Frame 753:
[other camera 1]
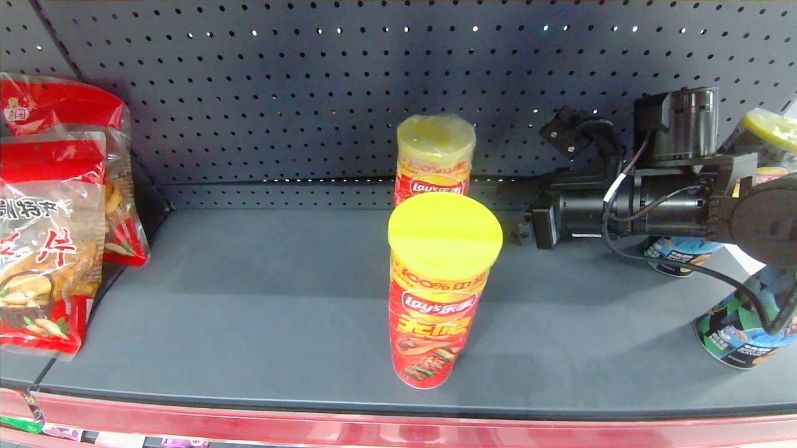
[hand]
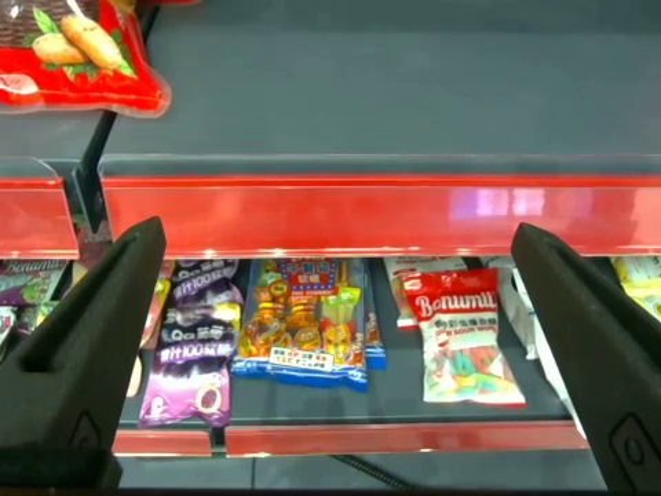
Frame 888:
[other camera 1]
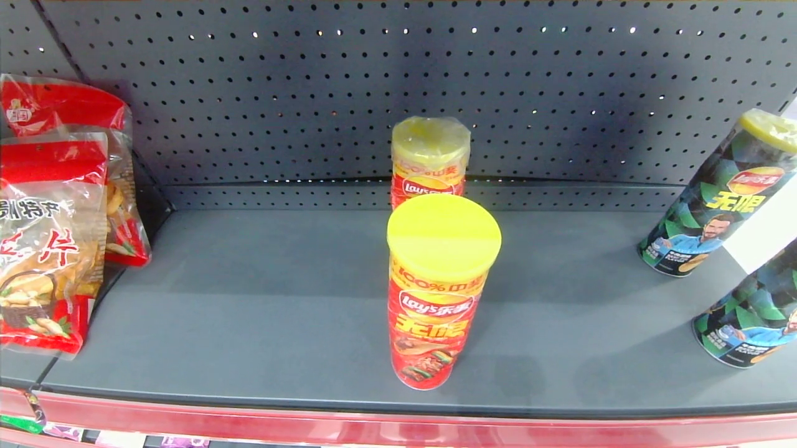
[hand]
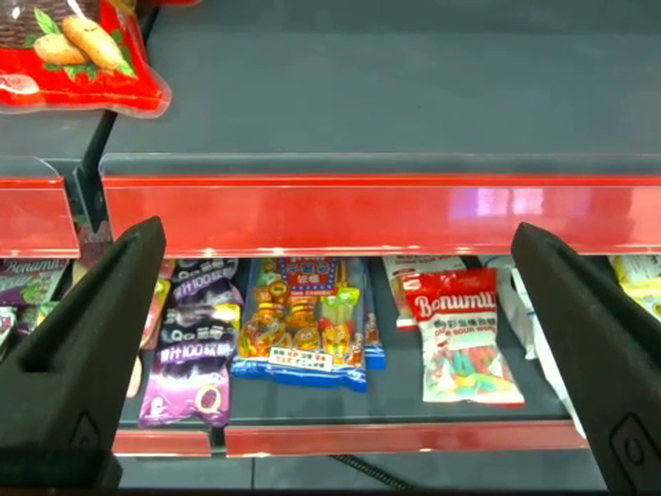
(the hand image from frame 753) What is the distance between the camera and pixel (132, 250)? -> 0.105 m
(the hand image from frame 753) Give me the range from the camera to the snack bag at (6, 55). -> 0.206 m
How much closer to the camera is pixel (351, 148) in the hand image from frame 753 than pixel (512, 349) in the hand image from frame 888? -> 0.364 m
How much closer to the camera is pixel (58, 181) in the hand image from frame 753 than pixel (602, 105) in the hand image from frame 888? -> 0.047 m
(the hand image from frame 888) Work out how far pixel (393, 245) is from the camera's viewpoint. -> 0.221 m
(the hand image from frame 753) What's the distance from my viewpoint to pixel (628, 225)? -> 0.224 m
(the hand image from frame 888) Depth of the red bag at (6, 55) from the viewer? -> 0.207 m
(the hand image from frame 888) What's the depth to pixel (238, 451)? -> 0.518 m
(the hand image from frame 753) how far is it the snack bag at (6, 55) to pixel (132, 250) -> 0.174 m
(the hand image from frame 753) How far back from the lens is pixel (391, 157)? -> 0.206 m
